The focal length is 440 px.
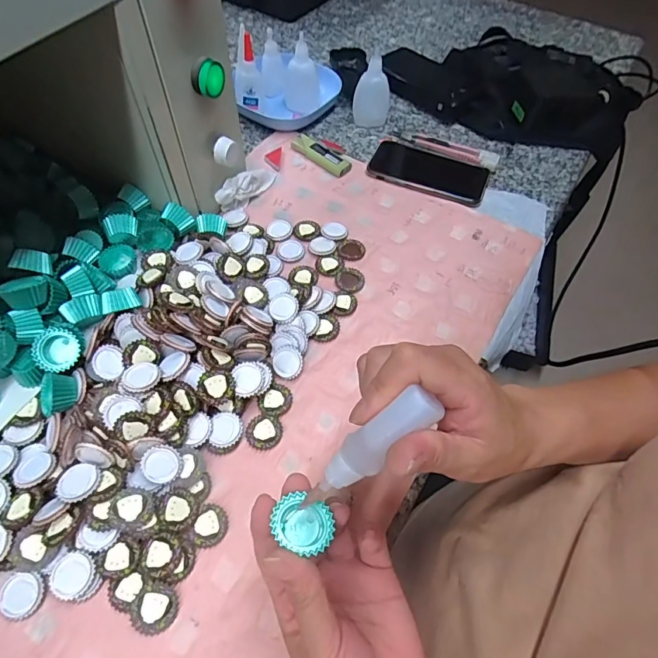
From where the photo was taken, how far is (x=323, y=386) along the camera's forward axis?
381 millimetres

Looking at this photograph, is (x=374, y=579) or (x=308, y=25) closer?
(x=374, y=579)

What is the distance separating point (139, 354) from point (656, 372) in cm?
40.4

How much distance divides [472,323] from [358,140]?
29.9cm

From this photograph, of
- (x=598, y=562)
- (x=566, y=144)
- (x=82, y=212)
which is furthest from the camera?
(x=566, y=144)

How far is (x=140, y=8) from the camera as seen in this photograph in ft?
0.99

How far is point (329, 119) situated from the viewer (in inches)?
23.36

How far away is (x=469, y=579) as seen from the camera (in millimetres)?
294

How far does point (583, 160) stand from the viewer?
0.58 meters

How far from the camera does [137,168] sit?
41.7 cm

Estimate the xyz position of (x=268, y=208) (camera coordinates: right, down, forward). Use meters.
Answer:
(-0.068, -0.135, 0.495)

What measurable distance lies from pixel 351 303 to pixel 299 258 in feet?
0.26

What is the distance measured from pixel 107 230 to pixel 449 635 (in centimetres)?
42.6

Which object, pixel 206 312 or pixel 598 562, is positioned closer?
pixel 598 562

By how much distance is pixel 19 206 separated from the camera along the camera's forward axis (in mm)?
425

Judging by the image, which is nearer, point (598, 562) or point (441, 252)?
point (598, 562)

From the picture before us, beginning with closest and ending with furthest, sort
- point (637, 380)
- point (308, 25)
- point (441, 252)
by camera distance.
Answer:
point (637, 380)
point (441, 252)
point (308, 25)

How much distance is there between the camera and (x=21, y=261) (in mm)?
357

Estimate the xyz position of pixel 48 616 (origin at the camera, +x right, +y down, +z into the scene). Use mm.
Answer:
(-184, 189, 290)

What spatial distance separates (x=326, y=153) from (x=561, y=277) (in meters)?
1.08

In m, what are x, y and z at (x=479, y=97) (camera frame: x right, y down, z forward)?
(0.201, -0.311, 0.591)

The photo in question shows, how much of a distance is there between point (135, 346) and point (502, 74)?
594 mm

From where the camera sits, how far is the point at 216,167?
0.45 meters
